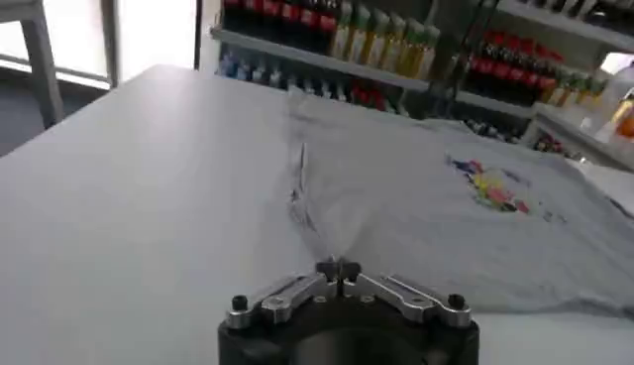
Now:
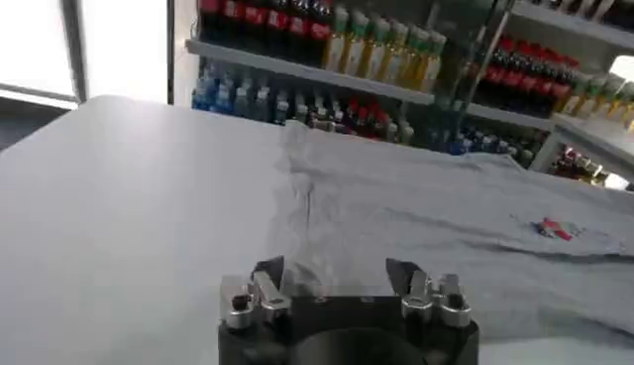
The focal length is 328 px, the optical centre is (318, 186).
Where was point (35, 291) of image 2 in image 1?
[148, 153]
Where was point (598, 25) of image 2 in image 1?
[582, 23]
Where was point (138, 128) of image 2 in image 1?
[186, 85]
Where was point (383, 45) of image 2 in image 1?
[383, 36]
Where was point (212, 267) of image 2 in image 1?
[238, 156]
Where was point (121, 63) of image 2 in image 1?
[149, 49]
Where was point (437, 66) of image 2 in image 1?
[431, 57]
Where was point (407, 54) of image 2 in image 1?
[405, 45]
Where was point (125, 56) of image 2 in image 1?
[153, 41]
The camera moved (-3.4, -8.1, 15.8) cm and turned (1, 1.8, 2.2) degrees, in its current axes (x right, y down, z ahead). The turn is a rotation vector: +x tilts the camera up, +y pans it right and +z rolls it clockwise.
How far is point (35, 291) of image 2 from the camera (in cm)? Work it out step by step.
In image 1: (148, 153)
Lens distortion: small
Corrected for the turn = (148, 153) rotated by (-1, -1.8, -2.2) degrees = (134, 165)
Parallax in y = 165 - 291 = -126 px
Pixels from centre = 165 - 186 = -21 px
Depth = (focal length × move down - pixels from centre × move ahead) / parallax = (328 × (-8.1) - (-21) × 15.8) / (-126) = (-2656.8 - (-331.8)) / (-126) = -2325 / (-126) = 18.5 cm
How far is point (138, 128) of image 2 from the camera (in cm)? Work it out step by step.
In image 1: (186, 85)
Lens distortion: small
Corrected for the turn = (186, 85) rotated by (-1, -1.8, -2.2) degrees = (171, 95)
Parallax in x = 171 - 138 = 33 px
Pixels from centre = 171 - 318 = -147 px
Depth = (focal length × move right - pixels from centre × move ahead) / parallax = (328 × (-3.4) - (-147) × 15.8) / 33 = (-1115.2 - (-2322.6)) / 33 = 1207.4 / 33 = 36.6 cm
